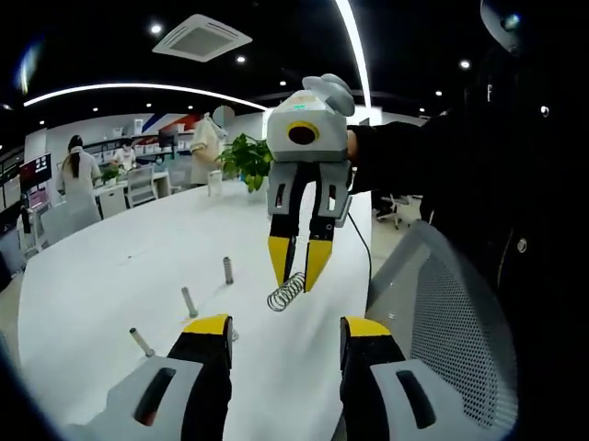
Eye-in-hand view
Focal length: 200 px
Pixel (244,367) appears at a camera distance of 20 cm.
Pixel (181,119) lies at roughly 472 cm from the camera.
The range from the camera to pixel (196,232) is 59 cm.
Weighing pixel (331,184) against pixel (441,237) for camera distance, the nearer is pixel (331,184).
